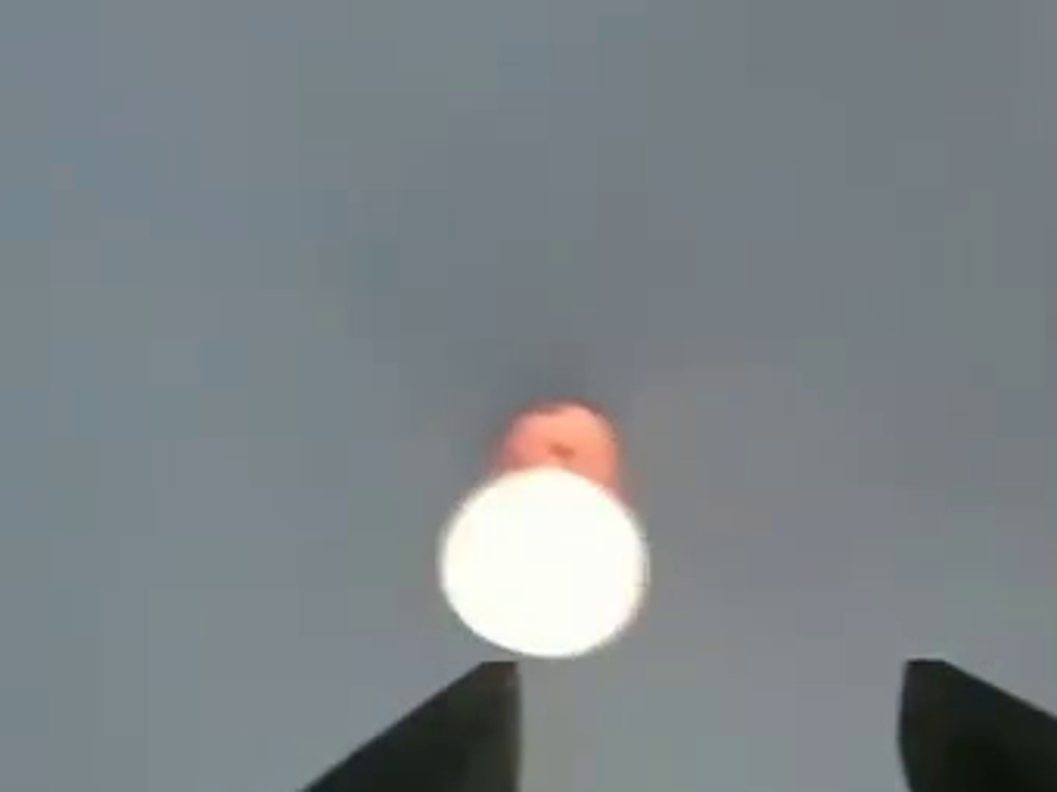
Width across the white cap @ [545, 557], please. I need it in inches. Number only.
1.1
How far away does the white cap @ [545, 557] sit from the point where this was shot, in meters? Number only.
0.141
